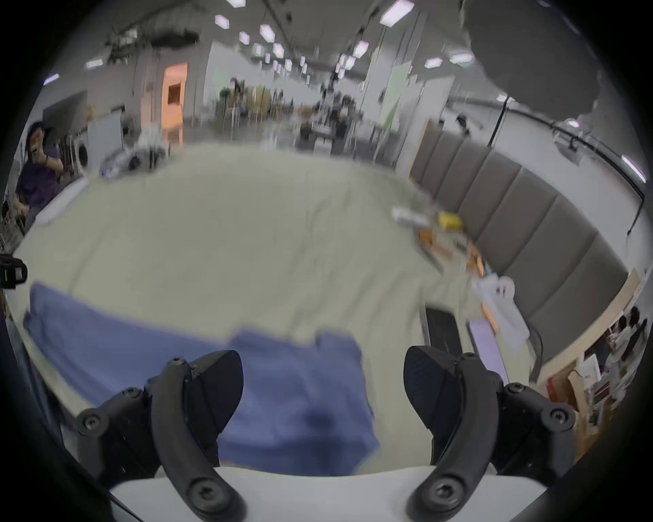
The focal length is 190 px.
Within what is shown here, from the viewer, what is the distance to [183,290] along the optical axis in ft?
0.787

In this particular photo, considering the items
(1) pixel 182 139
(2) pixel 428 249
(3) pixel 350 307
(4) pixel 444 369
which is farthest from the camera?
(1) pixel 182 139

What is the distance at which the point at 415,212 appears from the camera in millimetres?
637

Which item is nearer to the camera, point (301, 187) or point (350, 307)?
point (350, 307)

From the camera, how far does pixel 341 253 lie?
386 millimetres

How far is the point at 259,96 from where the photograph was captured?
4282mm

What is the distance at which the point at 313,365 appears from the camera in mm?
220

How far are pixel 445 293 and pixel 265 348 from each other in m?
0.378

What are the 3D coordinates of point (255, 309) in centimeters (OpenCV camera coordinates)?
(-10.1, 6.7, 25.7)

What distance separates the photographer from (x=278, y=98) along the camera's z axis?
4435mm

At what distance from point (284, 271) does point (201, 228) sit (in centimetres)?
20.5

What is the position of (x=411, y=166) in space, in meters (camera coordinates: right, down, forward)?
(0.492, -0.559, 0.974)

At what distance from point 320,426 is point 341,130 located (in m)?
4.789

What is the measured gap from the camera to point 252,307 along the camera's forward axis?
0.257 m

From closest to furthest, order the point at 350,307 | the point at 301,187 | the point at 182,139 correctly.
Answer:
the point at 350,307 < the point at 301,187 < the point at 182,139

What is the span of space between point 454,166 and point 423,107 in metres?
2.537

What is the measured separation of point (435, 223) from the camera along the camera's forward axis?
2.038 feet

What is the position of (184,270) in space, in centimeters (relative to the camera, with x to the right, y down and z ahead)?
(-23.5, 1.5, 26.3)

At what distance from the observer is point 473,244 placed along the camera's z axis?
568 millimetres

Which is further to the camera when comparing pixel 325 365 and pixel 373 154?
pixel 373 154

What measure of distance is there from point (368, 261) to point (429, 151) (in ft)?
2.741

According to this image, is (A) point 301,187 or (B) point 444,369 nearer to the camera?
(B) point 444,369

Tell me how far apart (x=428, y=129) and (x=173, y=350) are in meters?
1.276
